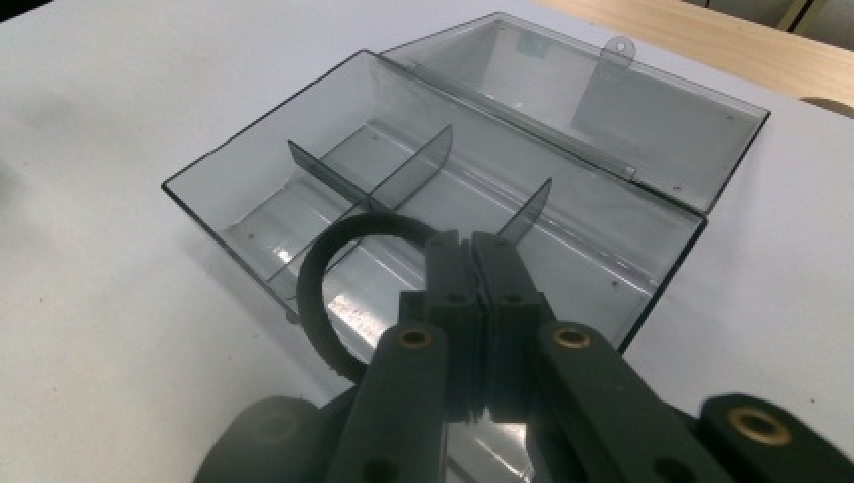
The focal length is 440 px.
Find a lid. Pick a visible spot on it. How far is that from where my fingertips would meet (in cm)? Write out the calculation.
Where the fingertips would meet: pixel (460, 266), depth ≈ 11.2 cm
Lid: pixel (647, 125), depth ≈ 23.9 cm
Ahead = object depth - fingertip depth = 23.9 - 11.2 = 12.7 cm
Right of the fingertips ≈ 11.3 cm
Down from the fingertips ≈ -7.0 cm
Total distance = √(ahead² + right² + down²) = √(12.7² + 11.3² + (-7.0)²) = 18.4 cm
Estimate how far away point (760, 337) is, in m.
0.175
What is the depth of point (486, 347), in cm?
7.9
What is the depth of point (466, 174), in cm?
23.0
